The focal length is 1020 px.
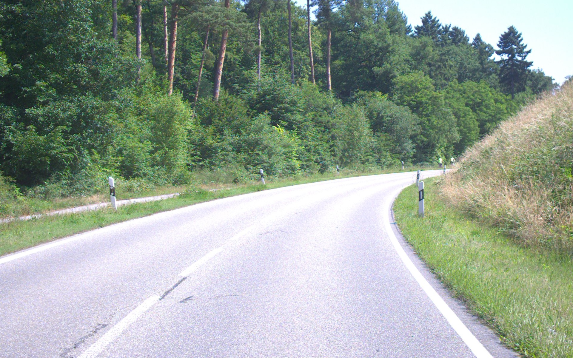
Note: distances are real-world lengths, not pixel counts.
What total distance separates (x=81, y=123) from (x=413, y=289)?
104 feet

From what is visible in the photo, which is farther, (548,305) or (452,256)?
(452,256)

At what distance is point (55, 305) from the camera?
1025 cm

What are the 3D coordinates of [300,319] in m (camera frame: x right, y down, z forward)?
(0.15, 1.35, 9.63)

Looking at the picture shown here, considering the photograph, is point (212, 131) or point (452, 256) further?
point (212, 131)

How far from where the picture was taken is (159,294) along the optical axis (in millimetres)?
11293

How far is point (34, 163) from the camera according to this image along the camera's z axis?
40752 millimetres

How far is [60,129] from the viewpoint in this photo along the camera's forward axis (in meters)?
39.9

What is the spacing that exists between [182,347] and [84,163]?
36.1 meters

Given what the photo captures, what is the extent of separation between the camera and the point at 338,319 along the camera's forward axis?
9.69 metres

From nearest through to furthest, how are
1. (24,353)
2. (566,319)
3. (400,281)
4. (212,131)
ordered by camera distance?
(24,353)
(566,319)
(400,281)
(212,131)

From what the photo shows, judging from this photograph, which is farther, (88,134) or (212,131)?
(212,131)

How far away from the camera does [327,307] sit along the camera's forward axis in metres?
10.5

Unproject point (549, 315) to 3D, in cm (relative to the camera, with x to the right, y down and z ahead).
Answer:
(231, 121, 893)

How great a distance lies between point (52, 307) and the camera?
1015 cm

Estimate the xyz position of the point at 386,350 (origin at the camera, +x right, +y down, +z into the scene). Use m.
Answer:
(0.82, 1.40, 8.21)

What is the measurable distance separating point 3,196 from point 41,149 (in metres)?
5.44

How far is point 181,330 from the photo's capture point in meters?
9.05

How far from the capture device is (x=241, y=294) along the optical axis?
37.2 feet

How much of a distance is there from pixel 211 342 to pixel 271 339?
0.51 metres

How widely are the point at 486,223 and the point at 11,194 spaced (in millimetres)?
18620

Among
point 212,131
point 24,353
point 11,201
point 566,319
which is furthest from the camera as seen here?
point 212,131

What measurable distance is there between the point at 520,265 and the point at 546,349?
5997 mm
